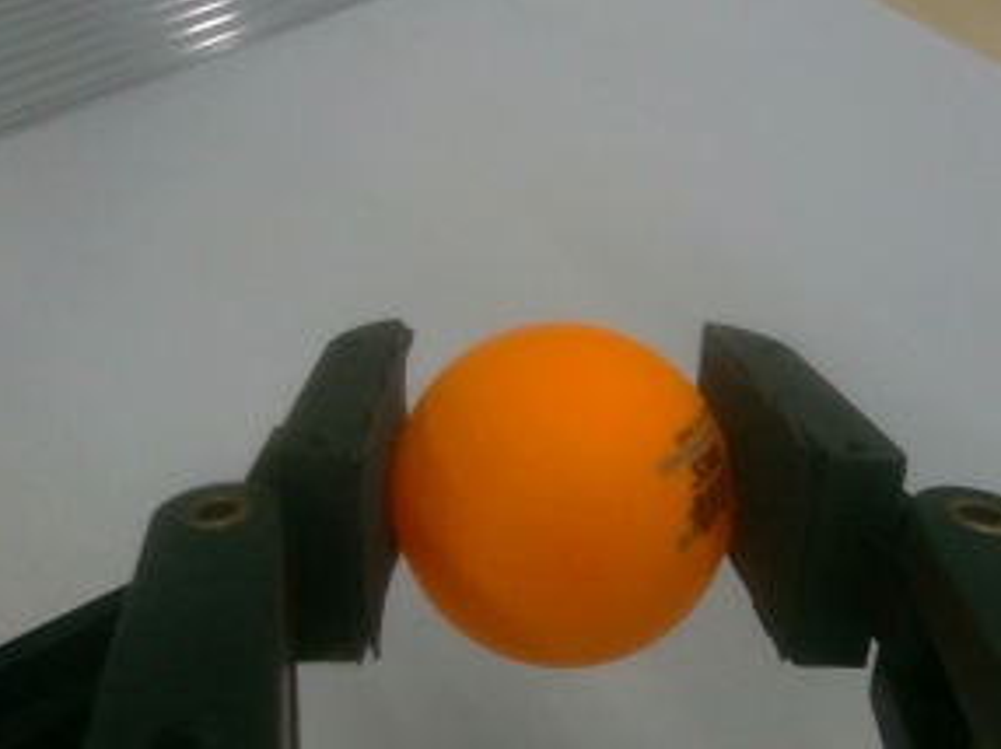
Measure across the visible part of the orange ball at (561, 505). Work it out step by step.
Physical size ≈ 3.5 cm
Opposite edges: (561, 327), (561, 663)
Apparent size = 663 − 327 = 336 px
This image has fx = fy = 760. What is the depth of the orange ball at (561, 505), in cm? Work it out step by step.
Distance = focal length × physical size ÷ apparent size = 760 × 3.5 ÷ 336 = 7.9 cm
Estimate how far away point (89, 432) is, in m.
0.188
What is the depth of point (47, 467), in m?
0.182
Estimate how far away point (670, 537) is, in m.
0.076
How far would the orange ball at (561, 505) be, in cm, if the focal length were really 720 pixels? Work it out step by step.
Distance = focal length × physical size ÷ apparent size = 720 × 3.5 ÷ 336 = 7.5 cm
